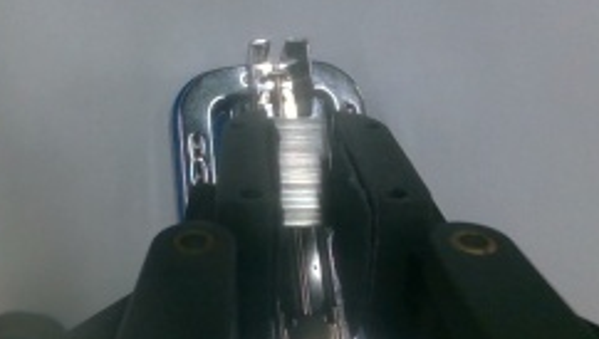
real distance point column 548, row 204 to point column 13, row 298 (cm)	16
real distance point column 318, row 38 to point column 280, row 90 (cm)	7
real distance point column 558, row 30 to point column 355, row 21 (cm)	7
range delta point column 548, row 204 minus point column 13, row 298 (cm)	3
